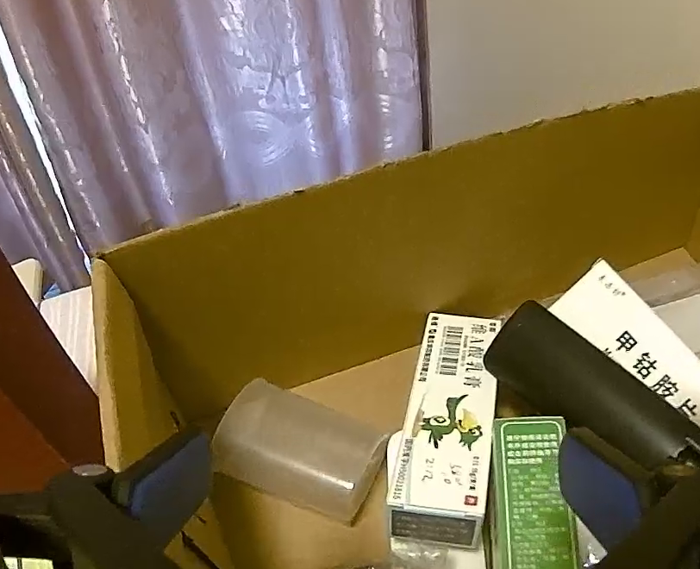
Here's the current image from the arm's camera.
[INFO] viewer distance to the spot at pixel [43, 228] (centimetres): 131.7
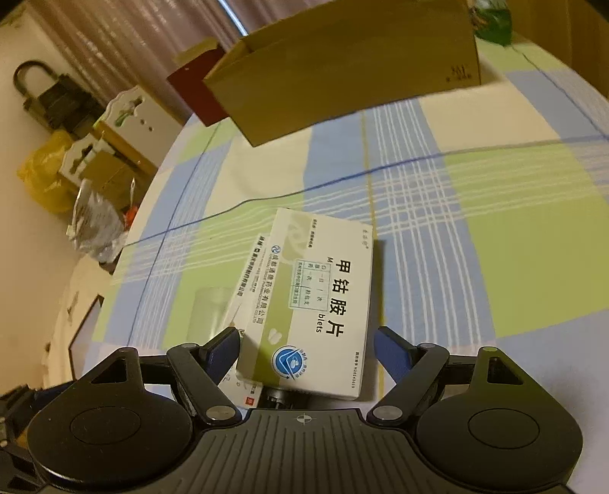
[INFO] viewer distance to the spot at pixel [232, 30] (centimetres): 103.6
